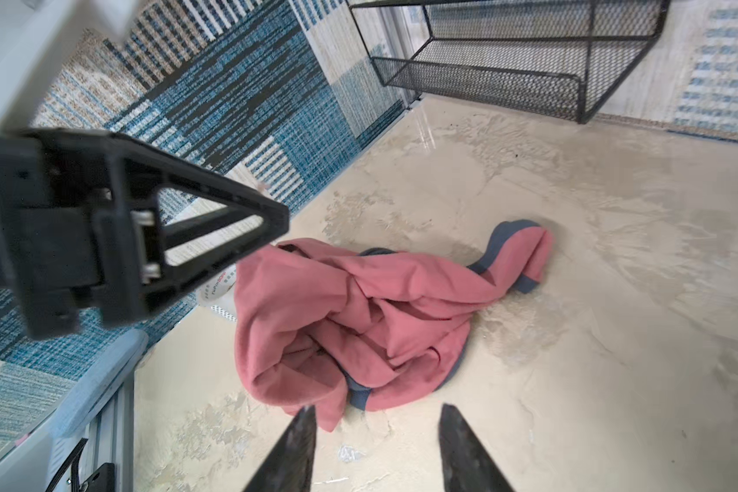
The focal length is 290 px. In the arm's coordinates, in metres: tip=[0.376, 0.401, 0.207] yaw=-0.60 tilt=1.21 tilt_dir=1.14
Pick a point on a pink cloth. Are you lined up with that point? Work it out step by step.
Pink cloth: at (375, 316)
Going straight down, the gripper lands at: (470, 483)
Error right in the picture: about -0.057 m
Error up in the picture: about 0.122 m
Picture right, in the arm's axes = (cos(yaw), sin(yaw)) = (cos(-0.60), sin(-0.60)) = (0.825, -0.565)
Picture up, in the arm's axes = (-sin(yaw), cos(yaw)) = (0.565, 0.825)
Move = error right * picture right + error up * picture up = -0.057 * (0.825, -0.565) + 0.122 * (0.565, 0.825) = (0.022, 0.133) m
Target = tip + move = (0.376, 0.401) + (0.022, 0.133) = (0.398, 0.534) m
Distance to move = sqrt(0.022^2 + 0.133^2) = 0.135 m
Lined up (within 0.02 m)? 0.135 >= 0.02, so no
